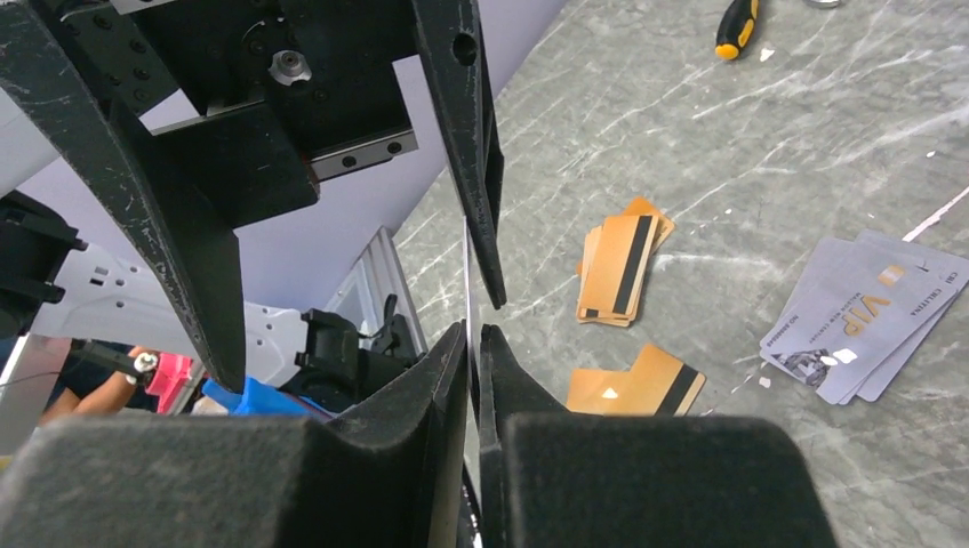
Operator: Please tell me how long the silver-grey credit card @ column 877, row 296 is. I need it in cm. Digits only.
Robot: 8.7
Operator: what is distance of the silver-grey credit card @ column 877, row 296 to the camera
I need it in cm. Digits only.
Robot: 27.7
